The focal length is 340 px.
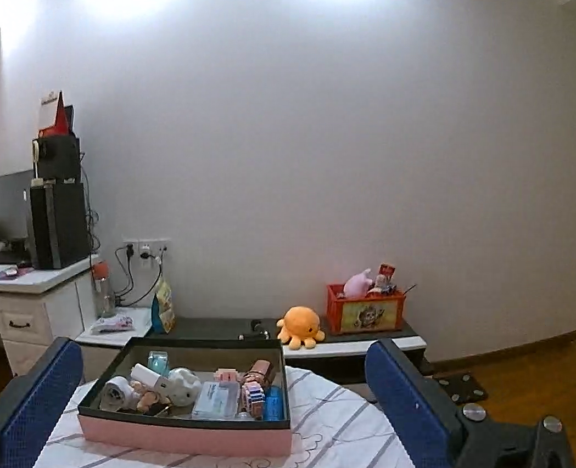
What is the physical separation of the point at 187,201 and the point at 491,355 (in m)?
1.968

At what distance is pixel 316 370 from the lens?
1231 mm

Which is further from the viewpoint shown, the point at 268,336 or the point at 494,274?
the point at 494,274

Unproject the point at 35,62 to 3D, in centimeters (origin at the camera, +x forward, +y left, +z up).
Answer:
(131.4, 134.1, 99.9)

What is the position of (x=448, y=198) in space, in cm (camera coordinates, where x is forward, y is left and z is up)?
(158.5, -82.8, 18.2)

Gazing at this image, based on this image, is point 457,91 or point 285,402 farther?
point 457,91

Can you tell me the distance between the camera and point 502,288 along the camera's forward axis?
1.683 metres

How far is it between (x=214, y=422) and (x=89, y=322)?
1.246 m

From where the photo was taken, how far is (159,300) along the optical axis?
1.342 metres

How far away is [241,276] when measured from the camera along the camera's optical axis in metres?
1.547

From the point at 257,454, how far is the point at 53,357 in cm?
35.8

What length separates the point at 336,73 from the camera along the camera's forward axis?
4.798 feet

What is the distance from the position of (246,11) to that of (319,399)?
1631 millimetres

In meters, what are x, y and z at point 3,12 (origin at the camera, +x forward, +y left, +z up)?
(1.229, 1.708, 1.493)

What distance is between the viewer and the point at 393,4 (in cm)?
143.2

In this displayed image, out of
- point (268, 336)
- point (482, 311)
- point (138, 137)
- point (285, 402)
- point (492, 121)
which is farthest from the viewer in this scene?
point (482, 311)

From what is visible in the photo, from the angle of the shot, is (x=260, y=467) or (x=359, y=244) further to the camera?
(x=359, y=244)

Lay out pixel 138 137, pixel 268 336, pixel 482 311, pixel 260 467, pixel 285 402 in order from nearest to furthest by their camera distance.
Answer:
pixel 260 467, pixel 285 402, pixel 268 336, pixel 138 137, pixel 482 311

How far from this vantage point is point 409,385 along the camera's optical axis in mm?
93

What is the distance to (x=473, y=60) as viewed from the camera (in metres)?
1.502

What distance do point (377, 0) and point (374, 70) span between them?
0.431 meters

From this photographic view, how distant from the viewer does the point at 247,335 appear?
51.64 inches

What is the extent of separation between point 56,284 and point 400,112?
1.686 meters
